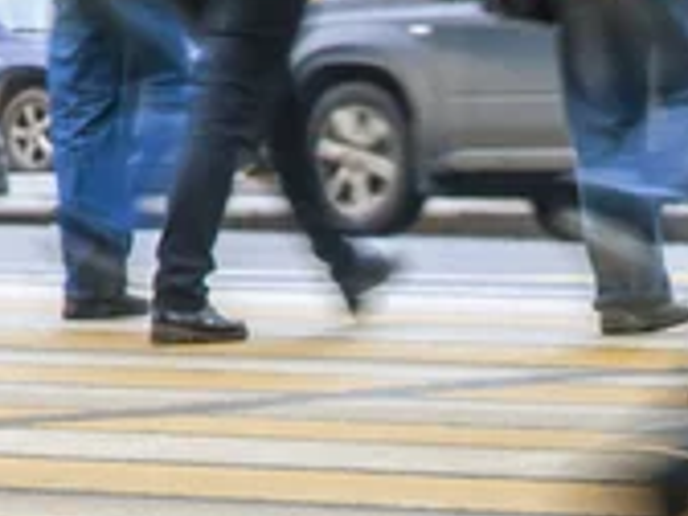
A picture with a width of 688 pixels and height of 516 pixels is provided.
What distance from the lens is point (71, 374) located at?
1139 centimetres

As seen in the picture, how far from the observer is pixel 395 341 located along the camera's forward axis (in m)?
12.3

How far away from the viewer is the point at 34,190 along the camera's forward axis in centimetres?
2765

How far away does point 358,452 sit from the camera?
30.4ft

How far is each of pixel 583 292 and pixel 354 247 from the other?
1.82 meters

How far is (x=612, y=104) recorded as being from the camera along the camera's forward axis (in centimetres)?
1223

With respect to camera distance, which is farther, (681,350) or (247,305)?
(247,305)

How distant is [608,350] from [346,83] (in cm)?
1042

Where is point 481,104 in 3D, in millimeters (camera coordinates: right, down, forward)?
(593, -665, 21591)

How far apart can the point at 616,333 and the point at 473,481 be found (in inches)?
147

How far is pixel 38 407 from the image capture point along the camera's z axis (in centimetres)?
1047

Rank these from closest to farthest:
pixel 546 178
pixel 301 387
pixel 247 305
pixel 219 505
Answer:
pixel 219 505, pixel 301 387, pixel 247 305, pixel 546 178

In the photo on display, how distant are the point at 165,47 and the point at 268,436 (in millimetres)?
3511

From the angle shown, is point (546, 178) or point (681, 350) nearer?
point (681, 350)

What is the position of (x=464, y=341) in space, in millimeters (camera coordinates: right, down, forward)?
(297, 207, 12273)

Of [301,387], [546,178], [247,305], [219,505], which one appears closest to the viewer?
[219,505]

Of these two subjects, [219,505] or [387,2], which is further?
[387,2]

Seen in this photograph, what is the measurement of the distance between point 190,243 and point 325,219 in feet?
1.63

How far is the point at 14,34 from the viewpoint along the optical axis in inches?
1284

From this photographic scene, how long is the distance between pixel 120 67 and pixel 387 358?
6.95 ft

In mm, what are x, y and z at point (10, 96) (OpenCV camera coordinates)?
(-2182, -1059, 32802)

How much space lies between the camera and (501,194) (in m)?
21.6

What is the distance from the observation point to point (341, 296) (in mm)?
13907
